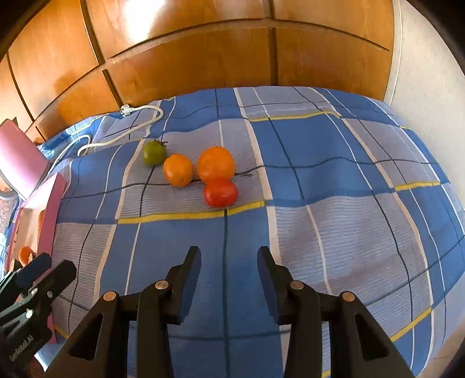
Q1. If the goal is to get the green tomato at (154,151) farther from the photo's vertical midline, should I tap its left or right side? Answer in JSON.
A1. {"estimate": "right"}

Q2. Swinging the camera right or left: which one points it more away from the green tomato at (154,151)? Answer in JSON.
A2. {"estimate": "right"}

